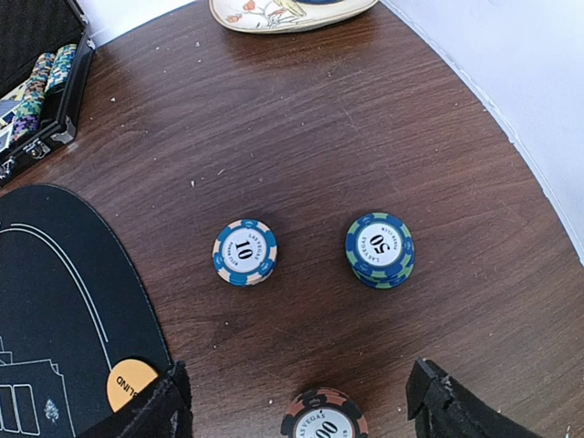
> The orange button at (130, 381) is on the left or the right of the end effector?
With the gripper as reference, the orange button at (130, 381) sits to the left.
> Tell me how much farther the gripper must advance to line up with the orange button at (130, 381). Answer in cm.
The approach depth from the fingertips to the orange button at (130, 381) is about 4.4 centimetres.
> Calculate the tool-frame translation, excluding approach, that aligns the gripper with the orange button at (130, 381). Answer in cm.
Aligning the claw with the orange button at (130, 381) in gripper coordinates takes 11.1 centimetres to the left and 7.9 centimetres down.
